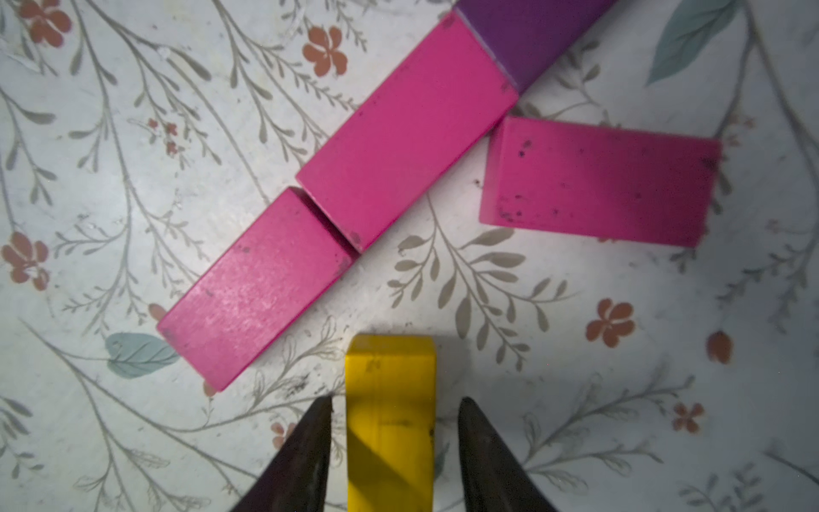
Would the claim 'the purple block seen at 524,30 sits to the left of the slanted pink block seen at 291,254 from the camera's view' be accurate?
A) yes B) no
B)
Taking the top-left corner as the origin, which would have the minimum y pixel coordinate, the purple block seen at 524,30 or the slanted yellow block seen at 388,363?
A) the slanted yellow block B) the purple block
B)
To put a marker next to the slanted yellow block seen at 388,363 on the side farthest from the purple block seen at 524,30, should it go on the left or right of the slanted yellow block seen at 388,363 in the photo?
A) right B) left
B)
